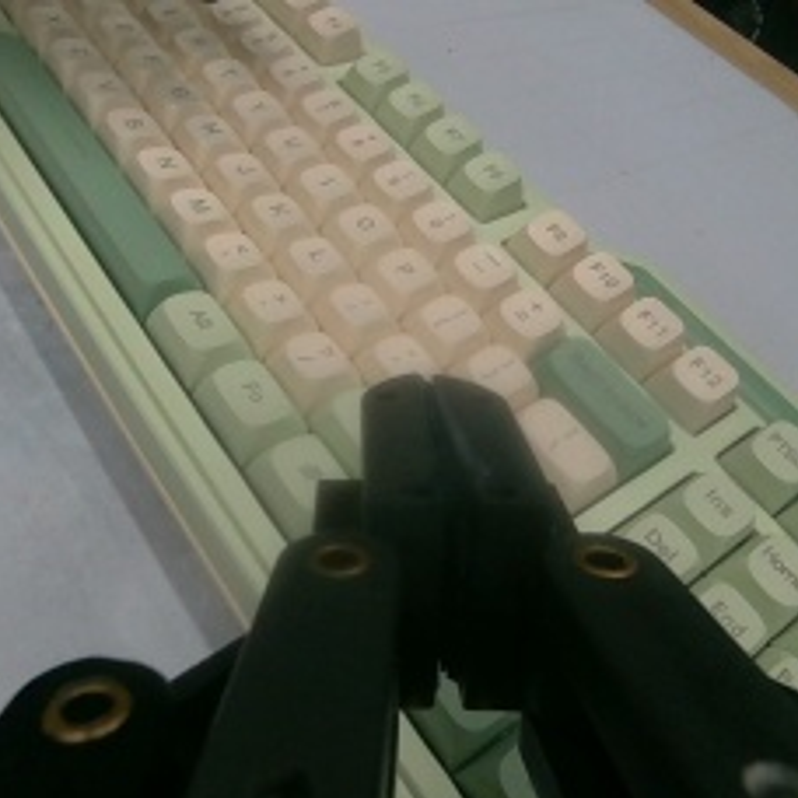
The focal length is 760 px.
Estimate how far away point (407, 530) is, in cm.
8.1
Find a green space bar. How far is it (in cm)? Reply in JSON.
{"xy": [134, 246], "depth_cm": 18.7}
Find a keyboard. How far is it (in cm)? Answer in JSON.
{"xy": [281, 236], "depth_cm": 20.0}
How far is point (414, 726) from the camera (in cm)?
13.1
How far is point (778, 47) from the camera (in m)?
1.68
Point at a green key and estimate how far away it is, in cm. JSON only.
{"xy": [575, 372], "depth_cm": 18.7}
